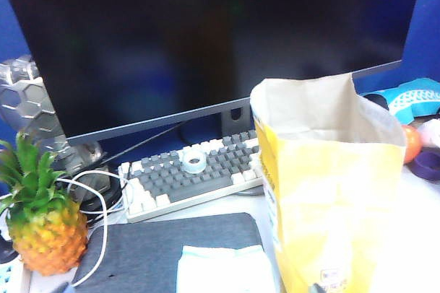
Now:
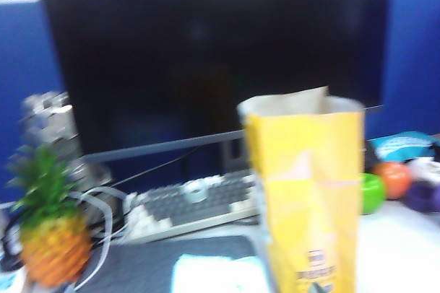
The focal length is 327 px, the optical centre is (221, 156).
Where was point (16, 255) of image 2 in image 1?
[10, 242]
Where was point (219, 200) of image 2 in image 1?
[219, 171]
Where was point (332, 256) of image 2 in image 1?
[346, 272]
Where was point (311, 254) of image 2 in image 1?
[324, 272]
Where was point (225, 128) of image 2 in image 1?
[225, 96]
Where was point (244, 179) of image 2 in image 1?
[245, 144]
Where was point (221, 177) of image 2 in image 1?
[220, 141]
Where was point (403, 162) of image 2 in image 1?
[413, 123]
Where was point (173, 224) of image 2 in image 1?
[171, 201]
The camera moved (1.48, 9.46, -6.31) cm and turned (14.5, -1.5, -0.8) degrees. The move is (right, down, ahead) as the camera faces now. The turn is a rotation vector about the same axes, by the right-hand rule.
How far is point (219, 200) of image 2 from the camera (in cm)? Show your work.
Same point in image 1: (219, 171)
Lens distortion: small
Without the rotation = (219, 171) rotated by (-14.5, 1.5, 0.8) degrees = (227, 257)
Parallax in y = 257 - 200 = 57 px
Pixels from centre = 257 - 156 = 101 px
Depth = (focal length * move down - pixels from centre * move ahead) / parallax = (327 * 9.46 - 101 * (-6.31)) / 57 = (3093.42 - (-637.31)) / 57 = 3730.73 / 57 = 65.5 cm
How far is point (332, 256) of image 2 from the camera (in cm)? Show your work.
Same point in image 1: (346, 272)
Lens distortion: small
Without the rotation = (346, 272) rotated by (-14.5, 1.5, 0.8) degrees = (372, 381)
Parallax in y = 381 - 256 = 125 px
Pixels from centre = 381 - 156 = 225 px
Depth = (focal length * move down - pixels from centre * move ahead) / parallax = (327 * 9.46 - 225 * (-6.31)) / 125 = (3093.42 - (-1419.75)) / 125 = 4513.17 / 125 = 36.1 cm
